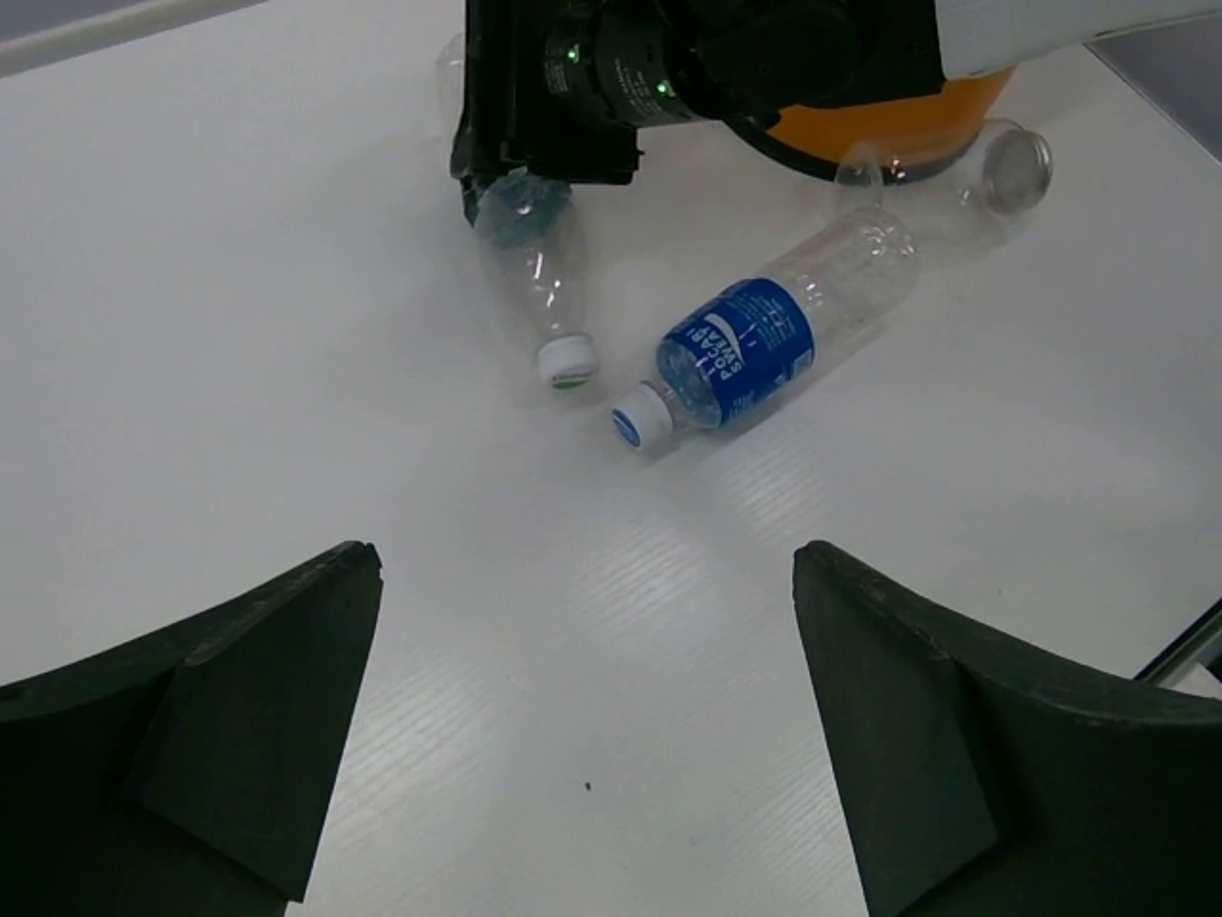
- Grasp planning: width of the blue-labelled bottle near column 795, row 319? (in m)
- roughly 0.062 m
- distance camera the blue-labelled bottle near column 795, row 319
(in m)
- I'd say 0.404 m.
